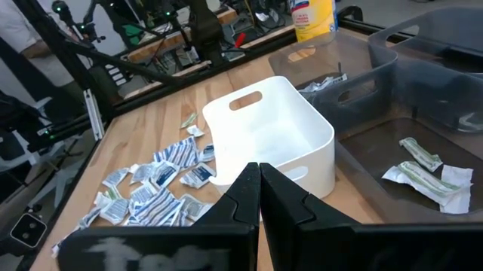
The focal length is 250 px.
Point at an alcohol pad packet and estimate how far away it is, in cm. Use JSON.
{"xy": [115, 178], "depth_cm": 46.9}
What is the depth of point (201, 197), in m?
0.350
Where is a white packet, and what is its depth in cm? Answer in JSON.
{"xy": [195, 178], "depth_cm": 38.4}
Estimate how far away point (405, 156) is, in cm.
28.1
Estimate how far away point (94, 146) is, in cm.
63.8
